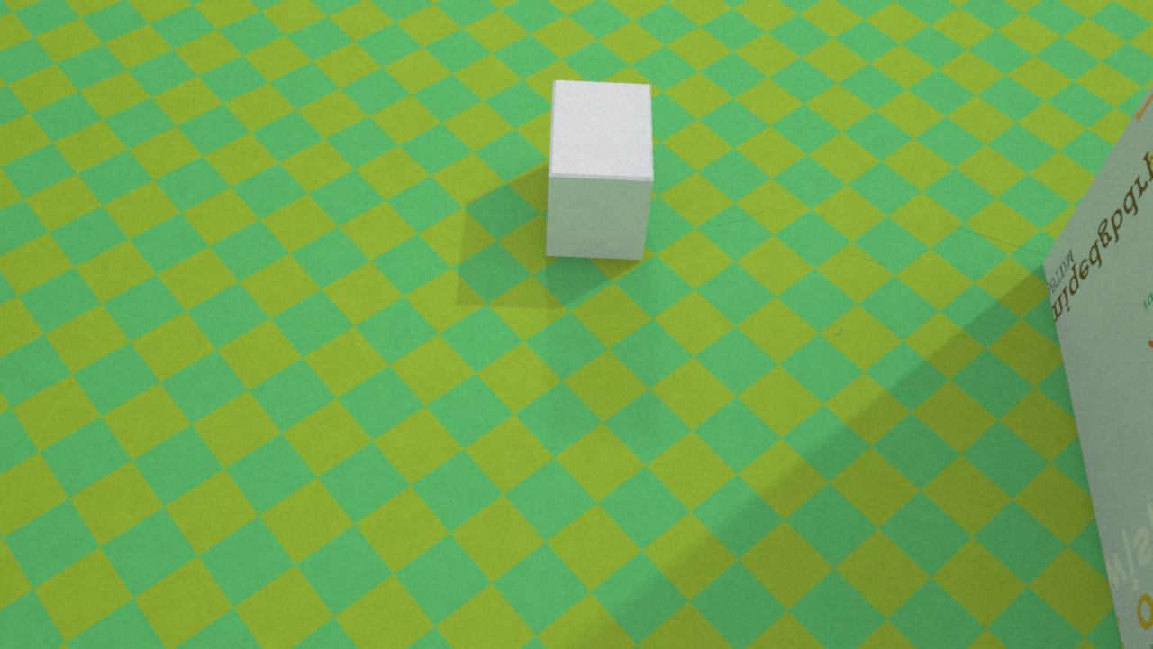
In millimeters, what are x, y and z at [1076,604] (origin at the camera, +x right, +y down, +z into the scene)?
(141, 79, 306)

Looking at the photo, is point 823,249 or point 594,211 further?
point 823,249

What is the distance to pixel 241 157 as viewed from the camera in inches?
15.47

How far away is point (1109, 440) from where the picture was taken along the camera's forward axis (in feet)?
1.043

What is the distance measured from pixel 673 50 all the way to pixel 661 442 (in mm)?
181

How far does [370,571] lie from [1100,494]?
21.3cm

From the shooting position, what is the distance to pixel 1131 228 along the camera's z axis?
0.317 metres

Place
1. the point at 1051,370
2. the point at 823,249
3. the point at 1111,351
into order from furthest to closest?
the point at 823,249 > the point at 1051,370 > the point at 1111,351

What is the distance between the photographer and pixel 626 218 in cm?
35.5

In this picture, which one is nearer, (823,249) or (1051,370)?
(1051,370)

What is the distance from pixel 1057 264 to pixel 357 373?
0.235 meters

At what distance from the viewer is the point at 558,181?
13.44 inches

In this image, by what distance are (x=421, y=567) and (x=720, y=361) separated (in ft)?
0.377

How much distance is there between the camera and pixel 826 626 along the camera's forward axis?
29.9cm

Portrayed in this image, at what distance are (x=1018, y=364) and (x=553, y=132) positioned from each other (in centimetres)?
16.9

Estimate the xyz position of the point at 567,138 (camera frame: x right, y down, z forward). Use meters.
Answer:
(-0.003, -0.060, 0.349)

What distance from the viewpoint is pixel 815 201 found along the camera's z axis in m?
0.392

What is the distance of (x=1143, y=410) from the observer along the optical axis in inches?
11.81

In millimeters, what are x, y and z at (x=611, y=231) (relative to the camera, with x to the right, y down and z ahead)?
(11, -31, 360)

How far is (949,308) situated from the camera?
14.42 inches

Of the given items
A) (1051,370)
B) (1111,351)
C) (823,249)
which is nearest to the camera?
(1111,351)

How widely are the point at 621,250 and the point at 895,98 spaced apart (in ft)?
0.458
